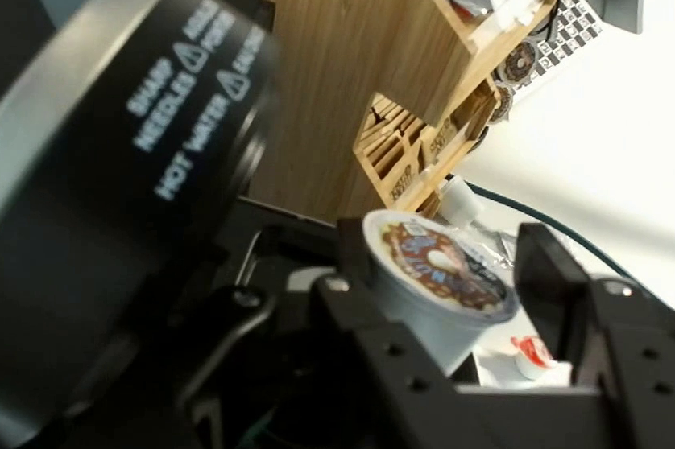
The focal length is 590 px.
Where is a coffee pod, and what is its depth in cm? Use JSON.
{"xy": [439, 288], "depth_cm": 14.7}
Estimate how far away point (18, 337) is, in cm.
10.0
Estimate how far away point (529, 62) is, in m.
0.59
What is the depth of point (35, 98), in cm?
9.4
